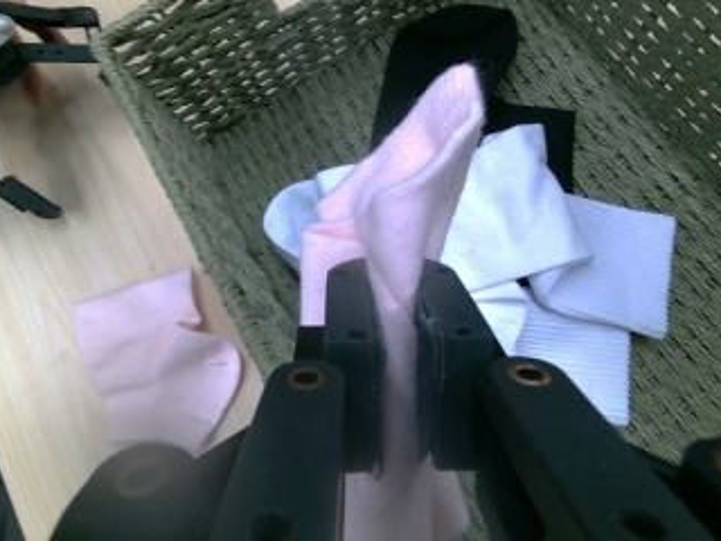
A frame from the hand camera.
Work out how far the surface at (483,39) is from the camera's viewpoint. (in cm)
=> 30.1
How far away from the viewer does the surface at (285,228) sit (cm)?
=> 28.0
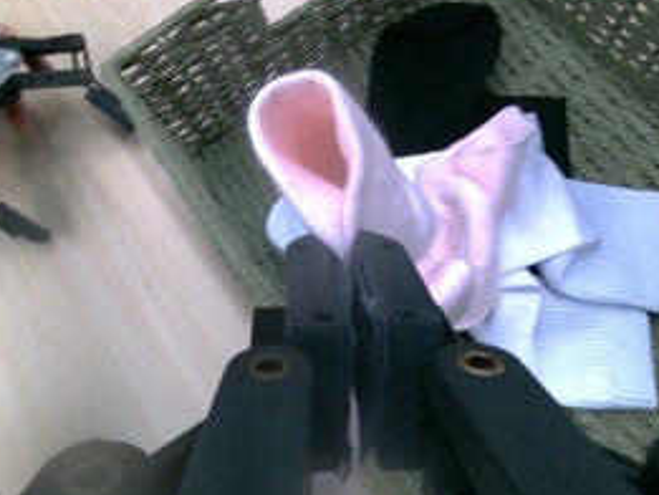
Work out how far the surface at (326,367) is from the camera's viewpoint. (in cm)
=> 8.1
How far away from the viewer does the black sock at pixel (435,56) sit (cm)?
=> 34.8
